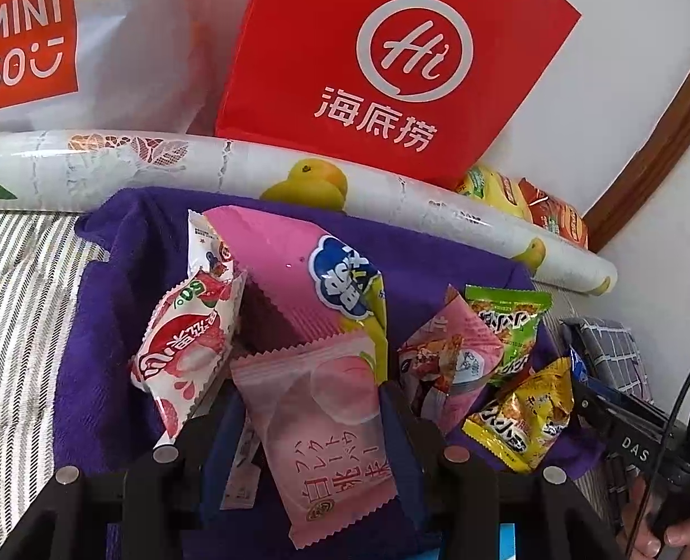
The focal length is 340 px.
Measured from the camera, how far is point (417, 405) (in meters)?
0.186

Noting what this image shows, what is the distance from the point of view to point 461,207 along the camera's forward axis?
269 millimetres

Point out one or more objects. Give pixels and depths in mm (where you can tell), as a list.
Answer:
- white bag (37, 36)
- red bag (395, 47): 191 mm
- purple towel (93, 416): 98 mm
- pink peach pack (336, 433): 108 mm
- big pink pack (283, 271): 127 mm

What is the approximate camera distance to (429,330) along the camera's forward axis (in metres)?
0.202

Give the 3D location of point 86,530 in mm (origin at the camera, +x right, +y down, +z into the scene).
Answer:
(-53, 53, 42)

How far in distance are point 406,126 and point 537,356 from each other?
222mm

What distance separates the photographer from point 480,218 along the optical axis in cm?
28.0

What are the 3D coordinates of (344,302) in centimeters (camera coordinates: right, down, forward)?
(0.0, 0.9, 13.3)

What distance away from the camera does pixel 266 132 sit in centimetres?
23.4

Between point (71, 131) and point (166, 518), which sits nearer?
point (166, 518)

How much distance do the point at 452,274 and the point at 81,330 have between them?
26.9 cm

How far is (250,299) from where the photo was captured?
0.123 m

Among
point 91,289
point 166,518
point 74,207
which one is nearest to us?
point 166,518

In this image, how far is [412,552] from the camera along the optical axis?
0.376 ft

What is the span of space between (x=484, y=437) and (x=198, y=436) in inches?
7.61

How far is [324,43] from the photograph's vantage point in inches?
7.22

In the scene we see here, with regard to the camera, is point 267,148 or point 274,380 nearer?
point 274,380

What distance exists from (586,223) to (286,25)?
68.1 cm
